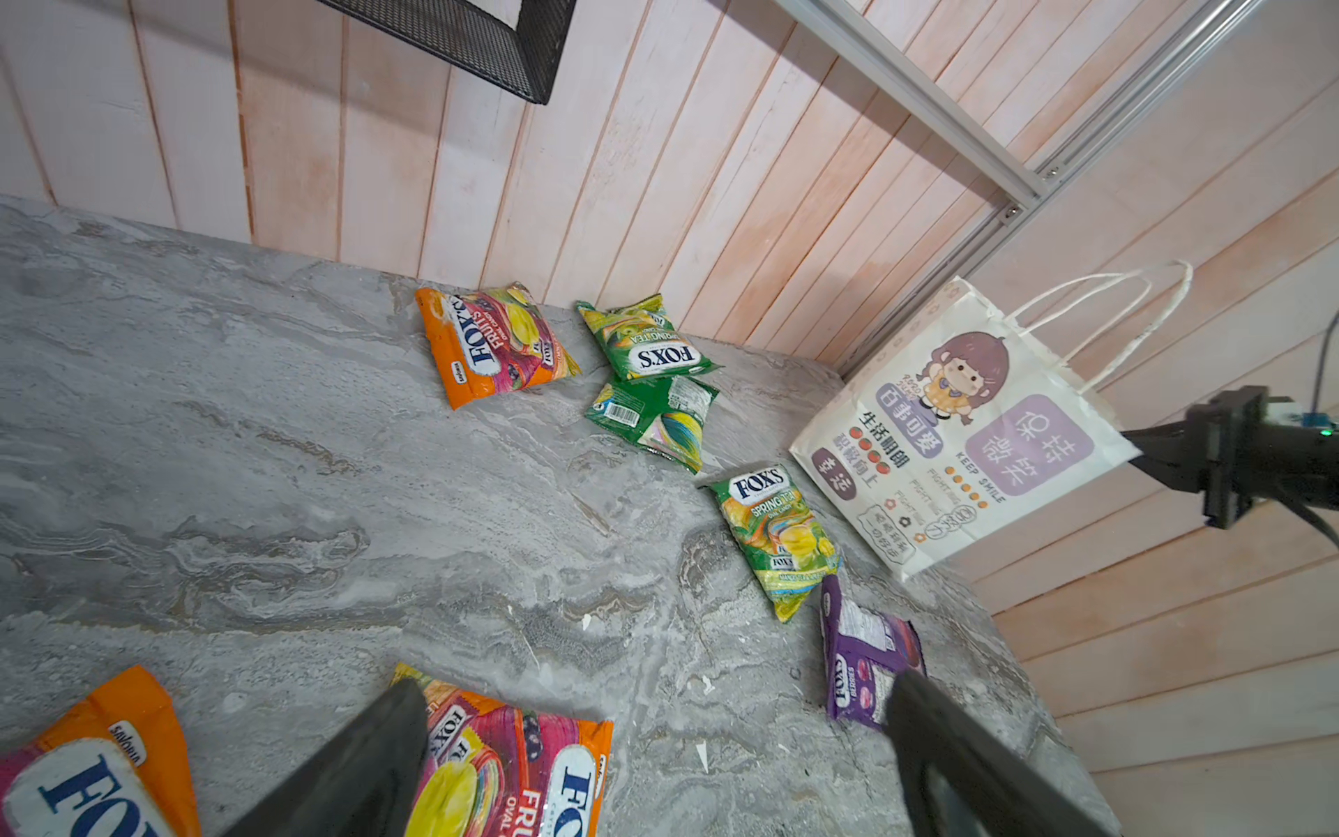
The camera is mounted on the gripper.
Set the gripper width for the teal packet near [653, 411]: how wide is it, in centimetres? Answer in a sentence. The teal packet near [653, 411] has a width of 12.0 centimetres.
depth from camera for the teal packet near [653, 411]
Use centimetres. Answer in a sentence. The teal packet near [653, 411] sits 52.6 centimetres from the camera.
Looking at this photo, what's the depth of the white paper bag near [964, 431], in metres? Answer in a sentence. The camera is separated from the white paper bag near [964, 431] by 0.504 metres.
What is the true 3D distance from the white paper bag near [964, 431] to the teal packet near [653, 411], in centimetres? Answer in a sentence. Going straight from the white paper bag near [964, 431] to the teal packet near [653, 411] covers 33.8 centimetres.
